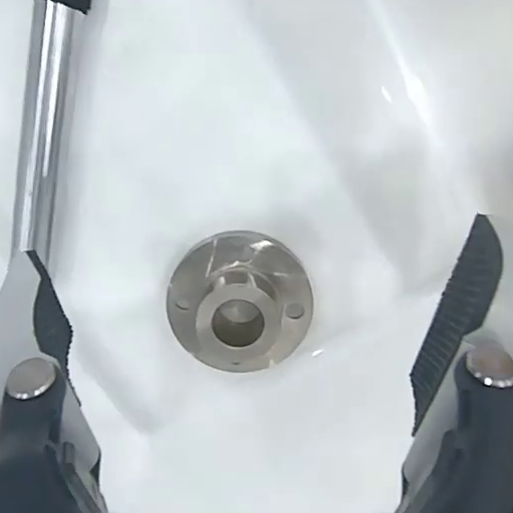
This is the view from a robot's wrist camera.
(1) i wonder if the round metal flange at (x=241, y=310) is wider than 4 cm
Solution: Yes
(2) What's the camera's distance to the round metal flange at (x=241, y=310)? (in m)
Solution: 0.19 m
